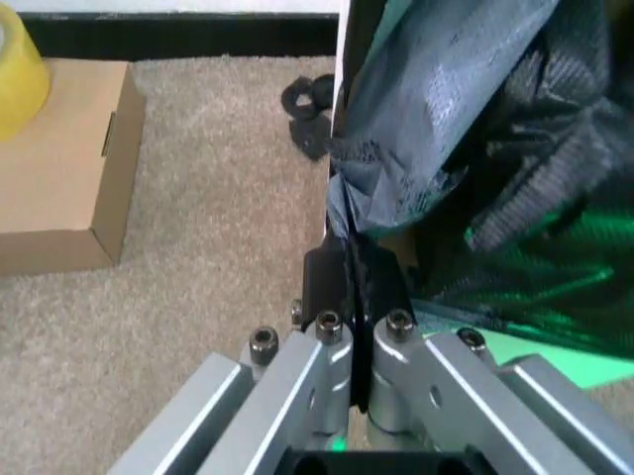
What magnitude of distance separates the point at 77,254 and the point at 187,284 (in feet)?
0.343

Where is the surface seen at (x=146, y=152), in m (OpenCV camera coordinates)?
(-0.214, -0.084, 0.399)

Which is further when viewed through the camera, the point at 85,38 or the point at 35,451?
the point at 85,38

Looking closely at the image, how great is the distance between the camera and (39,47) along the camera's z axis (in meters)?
0.428

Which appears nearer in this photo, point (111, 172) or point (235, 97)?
point (111, 172)

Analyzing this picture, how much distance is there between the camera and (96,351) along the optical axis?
11.77 inches

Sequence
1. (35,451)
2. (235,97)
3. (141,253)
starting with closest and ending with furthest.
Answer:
(35,451), (141,253), (235,97)

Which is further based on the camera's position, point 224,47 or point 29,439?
point 224,47

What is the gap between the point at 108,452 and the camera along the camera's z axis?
10.62 inches

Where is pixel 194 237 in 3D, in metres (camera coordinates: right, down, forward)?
(-0.136, -0.003, 0.358)

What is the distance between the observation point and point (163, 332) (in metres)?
0.312

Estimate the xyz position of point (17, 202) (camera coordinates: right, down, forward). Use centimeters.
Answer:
(-27.4, -2.7, 28.9)

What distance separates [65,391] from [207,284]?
139mm

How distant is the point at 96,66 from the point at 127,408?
291 millimetres

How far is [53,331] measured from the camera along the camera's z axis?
0.990 feet

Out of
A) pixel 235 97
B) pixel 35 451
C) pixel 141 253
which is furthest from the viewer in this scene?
pixel 235 97

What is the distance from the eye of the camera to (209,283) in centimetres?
33.7

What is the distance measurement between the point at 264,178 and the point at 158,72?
21.3cm

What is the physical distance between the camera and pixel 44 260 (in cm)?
30.7

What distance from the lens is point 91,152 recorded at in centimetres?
31.9

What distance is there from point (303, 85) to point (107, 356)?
1.184 feet

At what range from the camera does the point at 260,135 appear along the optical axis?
431 millimetres

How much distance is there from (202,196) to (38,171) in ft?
0.503
